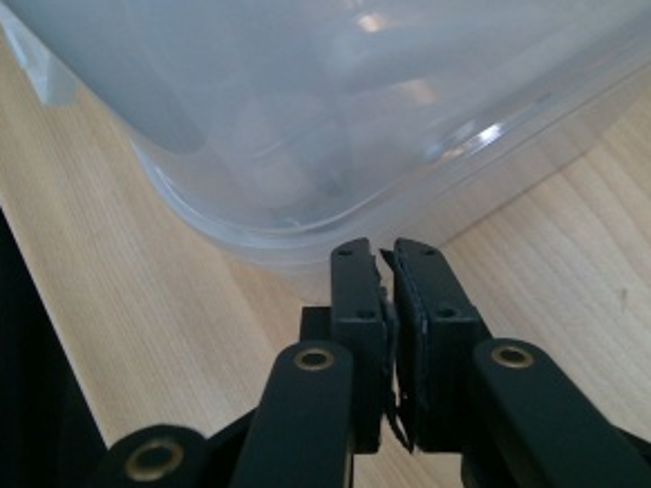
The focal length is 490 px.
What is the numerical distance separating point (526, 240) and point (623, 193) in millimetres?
50

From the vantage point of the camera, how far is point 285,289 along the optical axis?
0.709 ft

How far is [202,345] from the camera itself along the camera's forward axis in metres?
0.213

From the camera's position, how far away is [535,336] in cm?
20.1

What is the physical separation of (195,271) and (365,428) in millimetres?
161

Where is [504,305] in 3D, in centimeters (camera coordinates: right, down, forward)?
(7.7, 2.6, 20.5)

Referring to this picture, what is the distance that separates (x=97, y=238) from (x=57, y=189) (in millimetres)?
36

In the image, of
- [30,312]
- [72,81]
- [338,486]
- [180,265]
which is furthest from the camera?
[30,312]

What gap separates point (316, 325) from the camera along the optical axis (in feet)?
0.293

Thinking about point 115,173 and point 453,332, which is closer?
point 453,332

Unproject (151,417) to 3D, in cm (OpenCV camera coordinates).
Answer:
(-7.3, 7.3, 20.7)

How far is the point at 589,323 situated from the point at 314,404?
179mm

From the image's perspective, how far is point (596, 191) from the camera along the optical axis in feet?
0.705

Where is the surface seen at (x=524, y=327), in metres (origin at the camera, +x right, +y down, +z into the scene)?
(0.084, 0.035, 0.202)

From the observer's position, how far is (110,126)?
0.250 m

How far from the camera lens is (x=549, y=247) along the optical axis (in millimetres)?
210

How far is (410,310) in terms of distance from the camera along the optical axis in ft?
0.273

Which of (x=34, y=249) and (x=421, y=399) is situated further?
(x=34, y=249)

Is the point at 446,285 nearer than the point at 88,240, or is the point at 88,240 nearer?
the point at 446,285

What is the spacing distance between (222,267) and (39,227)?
0.312 ft

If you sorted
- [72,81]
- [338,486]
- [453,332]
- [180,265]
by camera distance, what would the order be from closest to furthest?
[338,486]
[453,332]
[72,81]
[180,265]

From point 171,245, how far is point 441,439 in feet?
0.582

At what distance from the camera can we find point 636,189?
0.213 metres
